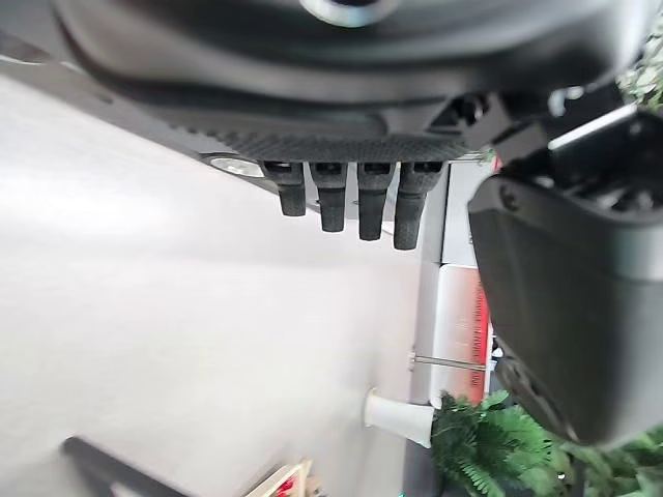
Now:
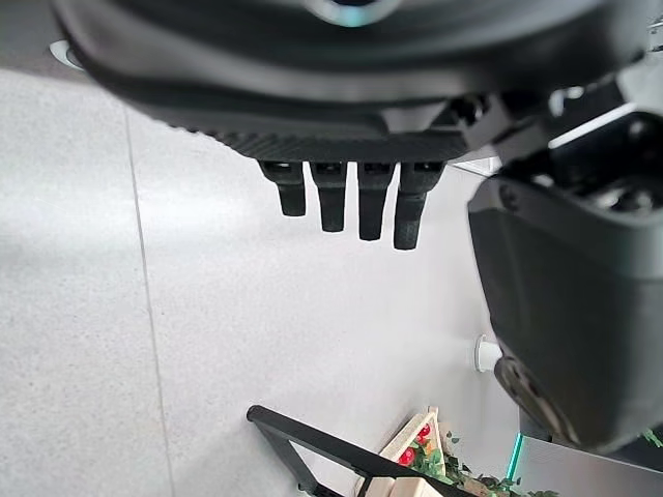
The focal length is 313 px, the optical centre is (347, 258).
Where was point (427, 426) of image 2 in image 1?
[290, 480]
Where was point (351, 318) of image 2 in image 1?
[227, 353]
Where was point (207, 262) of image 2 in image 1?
[52, 266]
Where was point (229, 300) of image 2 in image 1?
[70, 313]
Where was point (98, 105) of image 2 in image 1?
out of view
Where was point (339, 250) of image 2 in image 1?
[227, 281]
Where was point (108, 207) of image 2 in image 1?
out of view
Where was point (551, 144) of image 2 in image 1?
on the gripper
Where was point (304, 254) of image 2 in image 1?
[182, 278]
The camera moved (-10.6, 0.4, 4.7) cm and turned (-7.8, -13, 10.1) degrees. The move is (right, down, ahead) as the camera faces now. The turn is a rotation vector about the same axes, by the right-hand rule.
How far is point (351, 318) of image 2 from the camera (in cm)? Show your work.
Match in image 1: (227, 353)
Lens distortion: small
With the camera's turn undone = (227, 353) rotated by (7.8, 13, -10.1) degrees = (318, 316)
Shift in x = 318 - 351 = -33 px
Pixels from centre = 318 - 347 = -29 px
Depth = (focal length * move right - pixels from centre * move ahead) / shift = (313 * (-10.6) - (-29) * 4.7) / (-33) = (-3317.8 - (-136.3)) / (-33) = -3181.5 / (-33) = 96.4 cm
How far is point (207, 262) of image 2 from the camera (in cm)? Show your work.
Match in image 1: (52, 266)
Lens distortion: small
With the camera's turn undone = (52, 266) rotated by (7.8, 13, -10.1) degrees = (166, 263)
Shift in x = 166 - 207 = -41 px
Pixels from centre = 166 - 347 = -181 px
Depth = (focal length * move right - pixels from centre * move ahead) / shift = (313 * (-10.6) - (-181) * 4.7) / (-41) = (-3317.8 - (-850.7)) / (-41) = -2467.1 / (-41) = 60.2 cm
